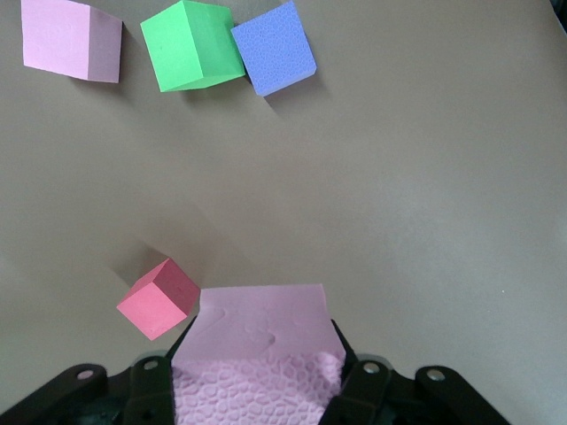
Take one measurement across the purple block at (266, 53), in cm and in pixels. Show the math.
Physical size ≈ 6.1 cm
Endpoints: (243, 64), (306, 35)
Apparent size = √((306 − 243)² + (64 − 35)²) = 69 px
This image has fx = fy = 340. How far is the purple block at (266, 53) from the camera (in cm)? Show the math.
Depth = focal length × physical size / apparent size = 340 × 6.1 / 69 = 30.1 cm
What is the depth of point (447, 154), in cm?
39.1
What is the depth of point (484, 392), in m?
0.497
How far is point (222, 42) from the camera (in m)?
0.315
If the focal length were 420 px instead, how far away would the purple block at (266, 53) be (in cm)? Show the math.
Depth = focal length × physical size / apparent size = 420 × 6.1 / 69 = 37.1 cm
